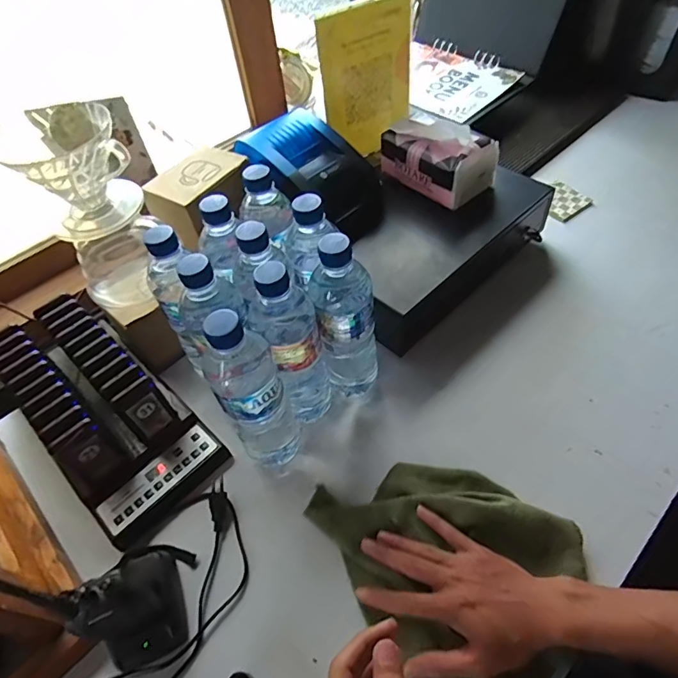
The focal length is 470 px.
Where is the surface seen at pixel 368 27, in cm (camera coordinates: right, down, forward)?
(3.8, -40.2, 60.5)

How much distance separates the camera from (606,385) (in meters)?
0.579

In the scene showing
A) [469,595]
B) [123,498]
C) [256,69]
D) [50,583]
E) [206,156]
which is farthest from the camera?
[256,69]

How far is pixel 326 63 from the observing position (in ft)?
2.070

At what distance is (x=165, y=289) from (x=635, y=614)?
51.2cm

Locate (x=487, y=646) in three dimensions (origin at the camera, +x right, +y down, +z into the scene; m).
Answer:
(0.123, 0.255, 0.389)

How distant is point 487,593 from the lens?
1.335 feet

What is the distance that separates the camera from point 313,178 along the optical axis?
0.599 metres

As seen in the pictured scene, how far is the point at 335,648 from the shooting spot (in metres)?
0.429

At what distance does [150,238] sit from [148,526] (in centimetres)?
30.4

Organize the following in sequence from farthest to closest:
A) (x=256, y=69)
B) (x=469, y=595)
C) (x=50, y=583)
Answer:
(x=256, y=69) > (x=50, y=583) > (x=469, y=595)

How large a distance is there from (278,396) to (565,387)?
363mm

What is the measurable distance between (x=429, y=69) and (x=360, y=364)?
74.8 cm

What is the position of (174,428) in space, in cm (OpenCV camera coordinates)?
(-19.7, 10.7, 55.9)

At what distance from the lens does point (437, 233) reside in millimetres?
649

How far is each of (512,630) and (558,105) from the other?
957 mm

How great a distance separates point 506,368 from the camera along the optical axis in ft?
1.979

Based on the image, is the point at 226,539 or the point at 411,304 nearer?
the point at 226,539

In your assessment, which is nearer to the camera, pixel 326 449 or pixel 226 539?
pixel 226 539

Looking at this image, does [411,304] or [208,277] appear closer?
[208,277]

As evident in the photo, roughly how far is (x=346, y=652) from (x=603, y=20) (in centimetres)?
113.9

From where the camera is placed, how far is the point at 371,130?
2.361ft

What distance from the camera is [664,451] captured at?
51.5 cm
